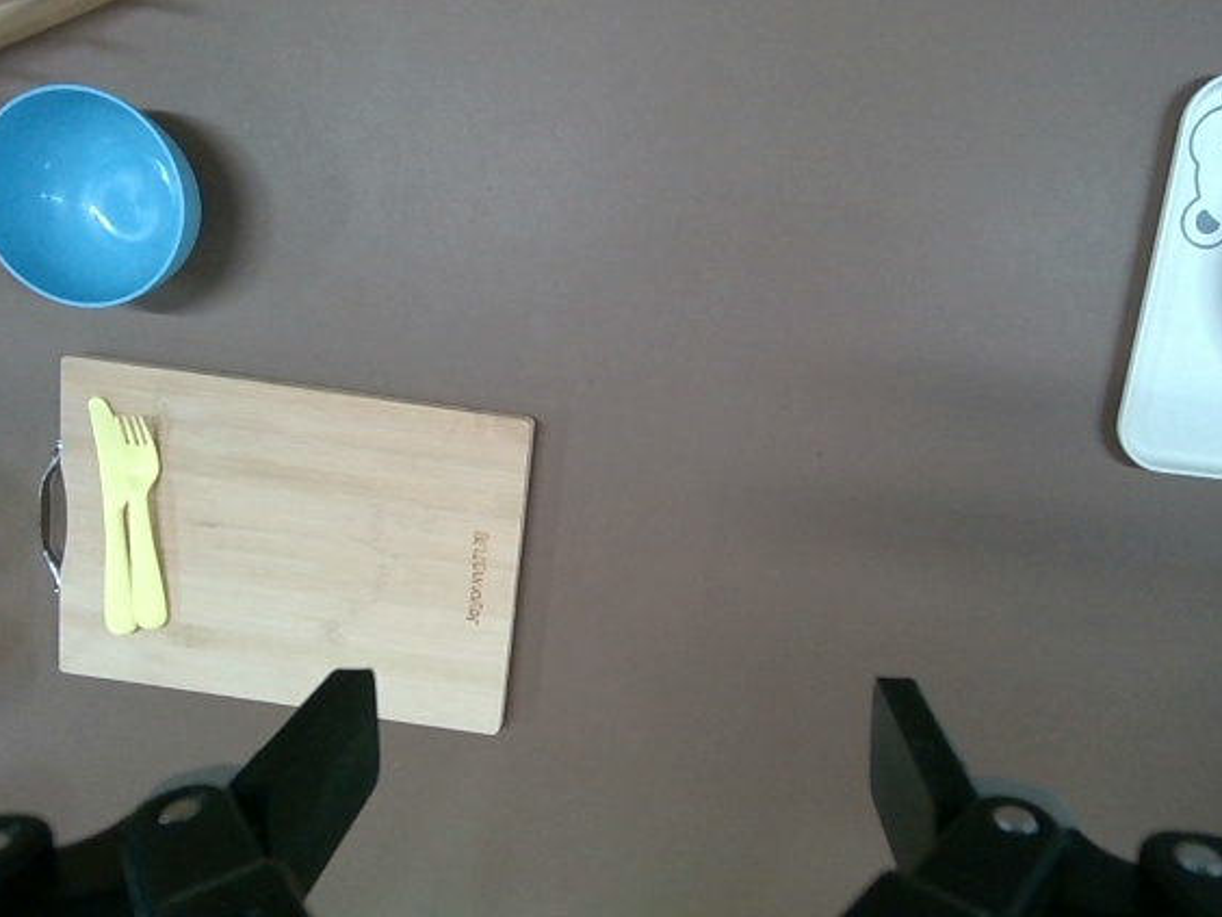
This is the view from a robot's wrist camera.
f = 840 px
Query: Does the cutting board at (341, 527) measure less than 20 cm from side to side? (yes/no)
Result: no
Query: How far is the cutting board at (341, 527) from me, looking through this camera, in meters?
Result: around 0.594 m
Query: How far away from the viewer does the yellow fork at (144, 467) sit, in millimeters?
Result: around 584 mm
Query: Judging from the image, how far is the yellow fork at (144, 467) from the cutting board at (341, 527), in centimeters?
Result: around 14.2 cm
